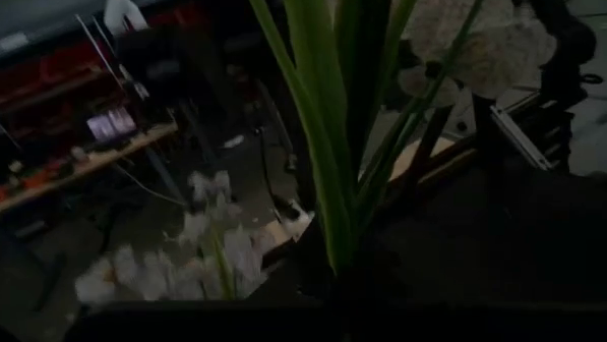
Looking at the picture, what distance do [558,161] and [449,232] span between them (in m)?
0.42

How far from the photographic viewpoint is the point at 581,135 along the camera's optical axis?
1979 mm

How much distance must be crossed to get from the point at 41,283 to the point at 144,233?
87.6 cm

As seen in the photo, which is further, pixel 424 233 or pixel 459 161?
pixel 459 161

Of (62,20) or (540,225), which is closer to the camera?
(540,225)

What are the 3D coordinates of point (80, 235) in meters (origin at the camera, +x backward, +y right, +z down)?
(-3.261, -2.199, 0.639)

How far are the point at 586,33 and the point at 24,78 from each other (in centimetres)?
413.5

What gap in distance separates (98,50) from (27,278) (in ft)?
7.17

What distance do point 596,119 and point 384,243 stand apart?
2343 mm

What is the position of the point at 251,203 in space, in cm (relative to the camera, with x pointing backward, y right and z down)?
(-253.7, -39.7, 24.7)

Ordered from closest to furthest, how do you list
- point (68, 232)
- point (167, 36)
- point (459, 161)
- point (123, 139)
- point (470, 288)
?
point (167, 36)
point (470, 288)
point (459, 161)
point (123, 139)
point (68, 232)

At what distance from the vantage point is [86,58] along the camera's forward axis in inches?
129.18

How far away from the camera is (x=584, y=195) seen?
1.642 ft

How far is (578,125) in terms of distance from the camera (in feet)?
6.82

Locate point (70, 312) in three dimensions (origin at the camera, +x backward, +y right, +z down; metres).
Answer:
(-2.213, -1.569, 0.957)

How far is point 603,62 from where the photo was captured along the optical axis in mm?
2637

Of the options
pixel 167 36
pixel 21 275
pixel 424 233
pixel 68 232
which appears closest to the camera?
pixel 167 36

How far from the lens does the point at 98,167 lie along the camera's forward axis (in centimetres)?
228.6

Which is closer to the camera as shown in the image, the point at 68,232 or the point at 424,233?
the point at 424,233

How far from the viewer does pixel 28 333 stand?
2.17 m

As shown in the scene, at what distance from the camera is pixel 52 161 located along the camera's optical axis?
7.953 ft

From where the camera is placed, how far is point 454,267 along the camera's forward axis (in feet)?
1.57

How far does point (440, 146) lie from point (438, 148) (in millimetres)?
10
